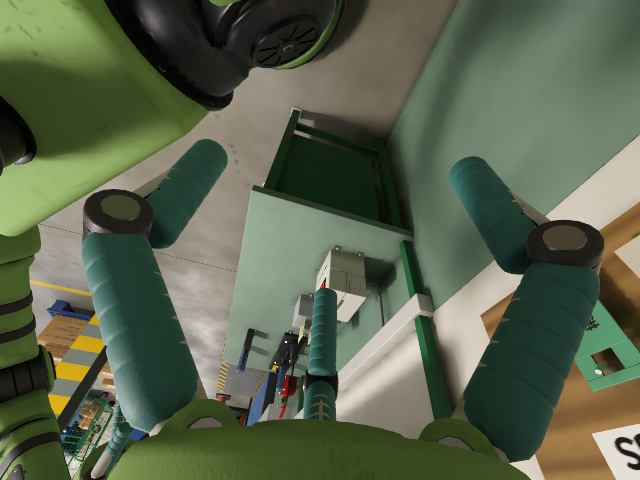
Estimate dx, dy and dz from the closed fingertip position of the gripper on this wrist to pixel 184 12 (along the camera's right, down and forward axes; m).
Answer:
(-0.088, -0.127, 0.037)

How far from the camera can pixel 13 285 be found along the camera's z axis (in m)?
0.37

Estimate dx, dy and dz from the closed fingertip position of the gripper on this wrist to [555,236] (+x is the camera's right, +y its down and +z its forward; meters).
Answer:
(0.050, 0.009, -0.064)

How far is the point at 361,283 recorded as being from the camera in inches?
38.87

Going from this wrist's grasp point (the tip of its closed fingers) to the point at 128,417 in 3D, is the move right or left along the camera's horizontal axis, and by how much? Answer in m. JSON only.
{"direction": "left", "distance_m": 0.041}

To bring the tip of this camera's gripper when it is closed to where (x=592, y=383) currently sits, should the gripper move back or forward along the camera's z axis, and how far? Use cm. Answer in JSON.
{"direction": "forward", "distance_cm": 22.2}

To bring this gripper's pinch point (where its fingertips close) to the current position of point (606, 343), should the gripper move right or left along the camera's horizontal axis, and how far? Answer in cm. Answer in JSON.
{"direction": "right", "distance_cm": 35.5}

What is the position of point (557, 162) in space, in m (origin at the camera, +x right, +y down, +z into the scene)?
(0.463, -0.151, 0.540)

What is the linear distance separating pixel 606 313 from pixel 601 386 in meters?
0.09

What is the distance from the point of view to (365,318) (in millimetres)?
1241

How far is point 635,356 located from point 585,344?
2.01 inches

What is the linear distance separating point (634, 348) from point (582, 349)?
2.17 inches

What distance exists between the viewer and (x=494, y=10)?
0.90 meters

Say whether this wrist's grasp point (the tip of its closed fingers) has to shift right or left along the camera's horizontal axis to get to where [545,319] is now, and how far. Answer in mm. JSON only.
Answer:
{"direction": "right", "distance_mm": 40}

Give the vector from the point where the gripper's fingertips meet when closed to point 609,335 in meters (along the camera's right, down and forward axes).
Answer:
(0.358, 0.130, 0.218)

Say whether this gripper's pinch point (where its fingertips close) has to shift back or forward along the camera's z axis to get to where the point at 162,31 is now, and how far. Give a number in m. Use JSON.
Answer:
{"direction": "forward", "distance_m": 0.043}

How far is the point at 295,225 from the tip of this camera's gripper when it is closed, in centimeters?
87.2

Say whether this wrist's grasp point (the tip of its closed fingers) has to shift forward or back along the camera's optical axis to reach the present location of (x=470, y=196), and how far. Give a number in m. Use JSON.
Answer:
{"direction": "back", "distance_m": 0.038}

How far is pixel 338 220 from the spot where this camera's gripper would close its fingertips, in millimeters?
841

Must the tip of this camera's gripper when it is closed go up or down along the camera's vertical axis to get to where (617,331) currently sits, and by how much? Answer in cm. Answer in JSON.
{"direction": "down", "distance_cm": 12.3}
